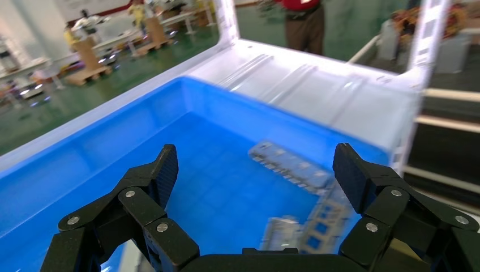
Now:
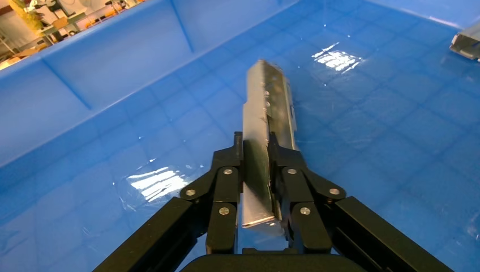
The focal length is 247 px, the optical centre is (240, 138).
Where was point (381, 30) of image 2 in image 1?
[219, 145]
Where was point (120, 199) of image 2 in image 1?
out of view
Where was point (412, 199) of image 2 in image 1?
[226, 249]
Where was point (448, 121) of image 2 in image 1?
[246, 200]
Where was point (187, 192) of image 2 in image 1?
on the gripper
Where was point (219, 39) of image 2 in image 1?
[115, 158]
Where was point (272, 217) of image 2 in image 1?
out of view
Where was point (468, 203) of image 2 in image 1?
[250, 244]
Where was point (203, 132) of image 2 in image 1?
hidden
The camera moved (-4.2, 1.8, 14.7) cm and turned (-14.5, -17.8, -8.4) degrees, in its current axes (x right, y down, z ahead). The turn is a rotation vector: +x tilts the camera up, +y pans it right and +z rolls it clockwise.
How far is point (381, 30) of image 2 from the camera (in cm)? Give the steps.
Same point in image 1: (219, 145)
Lens distortion: small
Without the rotation = (219, 145) rotated by (14.5, 17.8, 8.4) degrees = (301, 83)
Shift in x = 301 - 381 = -80 px
Pixels from centre = 301 - 240 = 61 px
Depth = (focal length × move right - pixels from centre × move ahead) / shift = (247 × (-4.2) - 61 × 14.7) / (-80) = (-1037.4 - 896.7) / (-80) = -1934.1 / (-80) = 24.2 cm
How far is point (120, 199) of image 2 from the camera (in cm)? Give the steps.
Same point in image 1: out of view, so can't triangulate
Depth by eye ≈ 19.1 cm
